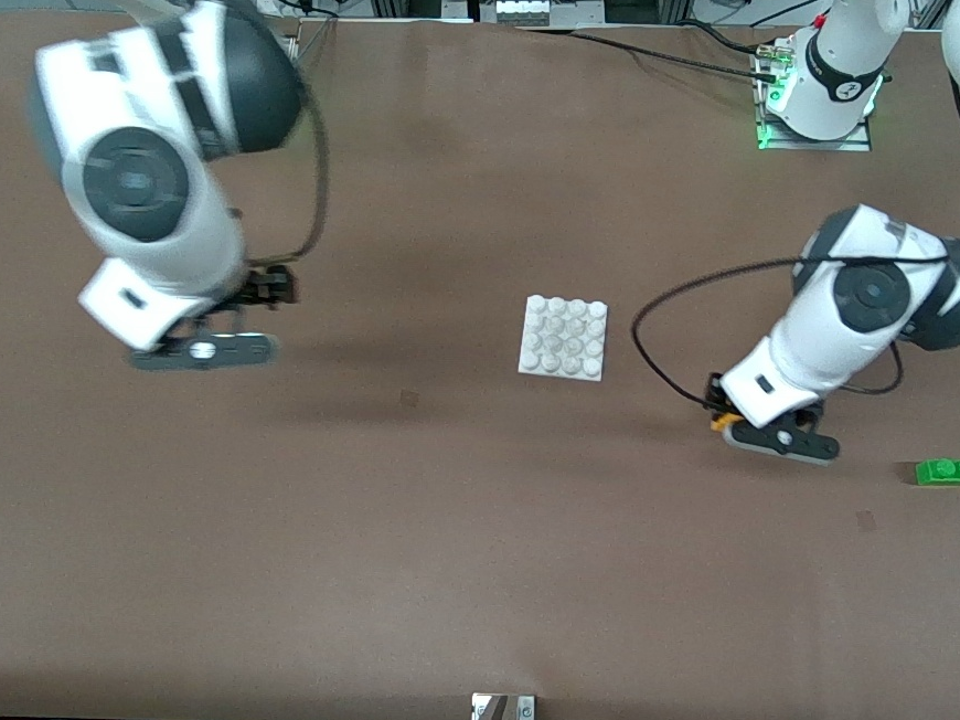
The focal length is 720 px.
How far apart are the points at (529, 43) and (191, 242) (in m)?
1.01
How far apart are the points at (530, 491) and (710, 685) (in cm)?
35.9
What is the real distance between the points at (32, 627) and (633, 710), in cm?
83.7
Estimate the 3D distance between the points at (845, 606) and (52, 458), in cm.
117.7
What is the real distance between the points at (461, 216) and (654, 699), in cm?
79.9
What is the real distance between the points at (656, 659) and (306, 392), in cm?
64.7
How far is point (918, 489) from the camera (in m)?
1.06
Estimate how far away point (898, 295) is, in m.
0.62
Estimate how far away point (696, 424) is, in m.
1.10
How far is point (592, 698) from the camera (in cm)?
97.1
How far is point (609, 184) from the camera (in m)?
1.23
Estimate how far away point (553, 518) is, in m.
1.05
